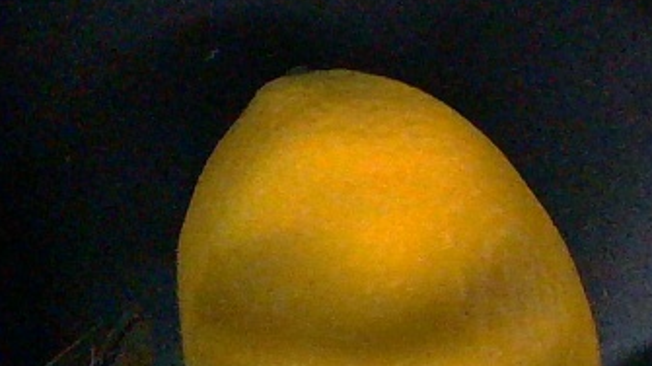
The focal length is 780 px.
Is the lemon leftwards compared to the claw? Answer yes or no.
yes
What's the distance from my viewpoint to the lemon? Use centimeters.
10.0 cm
